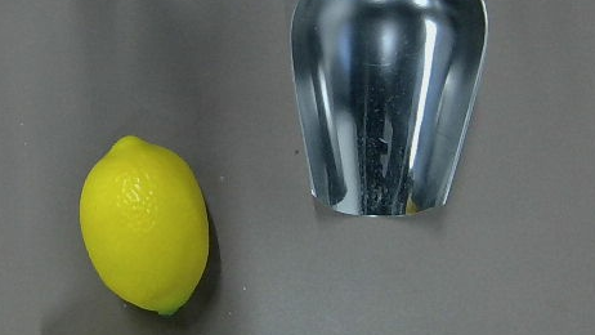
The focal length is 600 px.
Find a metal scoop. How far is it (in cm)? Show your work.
Position in the image: (390, 17)
Edge pixels: (298, 5), (483, 5)
Apparent size = 483 − 298 = 185 px
Physical size ≈ 9.0 cm
Depth = focal length × physical size / apparent size = 600 × 9.0 / 185 = 29.2 cm
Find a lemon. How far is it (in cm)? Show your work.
Position in the image: (144, 220)
Edge pixels: (118, 294), (172, 151)
Apparent size = √((172 − 118)² + (294 − 151)²) = 153 px
Physical size ≈ 7.7 cm
Depth = focal length × physical size / apparent size = 600 × 7.7 / 153 = 30.2 cm
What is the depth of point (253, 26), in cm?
34.9
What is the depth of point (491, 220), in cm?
32.9
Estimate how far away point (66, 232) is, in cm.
35.6
